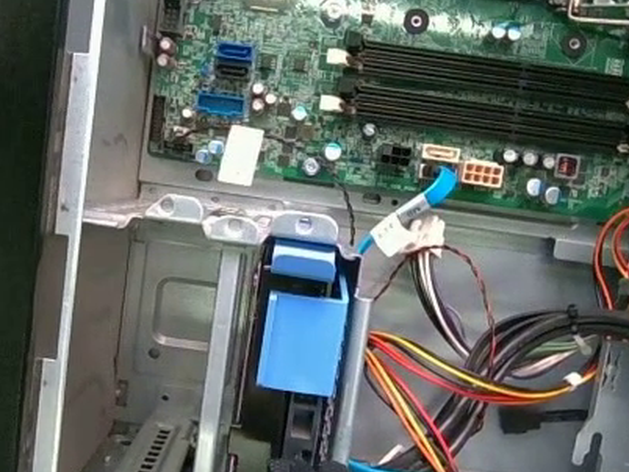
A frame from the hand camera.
Query: The spot at (568, 416) vs the spot at (8, 114): is the first one farther from the camera? Return JSON.
Result: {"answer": true}
Query: What depth would a depth sensor at the camera report for the spot at (617, 141)? (Unit: centimetres) Return JSON.
Result: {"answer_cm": 29.8}
Query: I need to know if the spot at (248, 188) is closer than 60 cm to the camera. Return JSON.
Result: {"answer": true}
